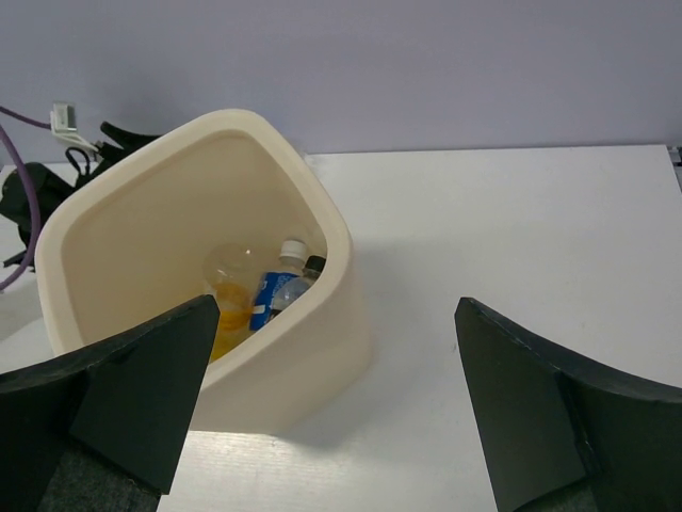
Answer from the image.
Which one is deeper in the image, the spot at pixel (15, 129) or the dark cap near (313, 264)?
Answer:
the spot at pixel (15, 129)
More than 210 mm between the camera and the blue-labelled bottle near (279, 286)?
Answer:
yes
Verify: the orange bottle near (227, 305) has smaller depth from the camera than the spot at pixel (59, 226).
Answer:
no
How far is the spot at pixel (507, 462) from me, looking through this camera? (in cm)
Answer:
about 10.0 cm
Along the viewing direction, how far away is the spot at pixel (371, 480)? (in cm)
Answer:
about 44.0 cm
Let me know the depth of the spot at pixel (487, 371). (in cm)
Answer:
about 11.5 cm
